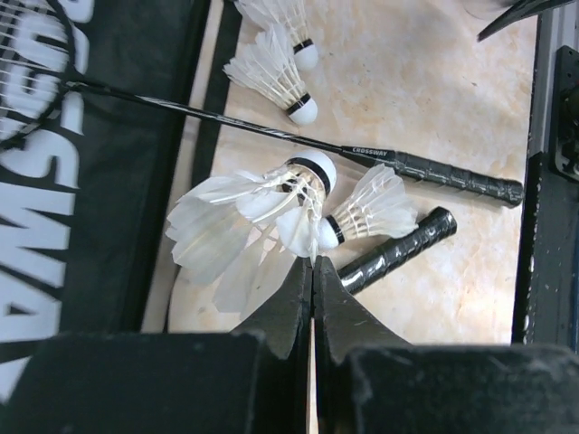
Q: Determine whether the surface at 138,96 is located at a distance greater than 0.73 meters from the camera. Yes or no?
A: no
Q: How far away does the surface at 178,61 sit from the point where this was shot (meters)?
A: Estimated at 0.337 meters.
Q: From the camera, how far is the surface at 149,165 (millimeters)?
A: Approximately 311 millimeters.
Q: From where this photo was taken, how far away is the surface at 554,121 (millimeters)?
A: Maybe 458 millimeters.
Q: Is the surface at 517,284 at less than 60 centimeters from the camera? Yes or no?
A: yes
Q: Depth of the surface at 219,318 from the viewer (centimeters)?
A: It's 30.1 centimeters away.
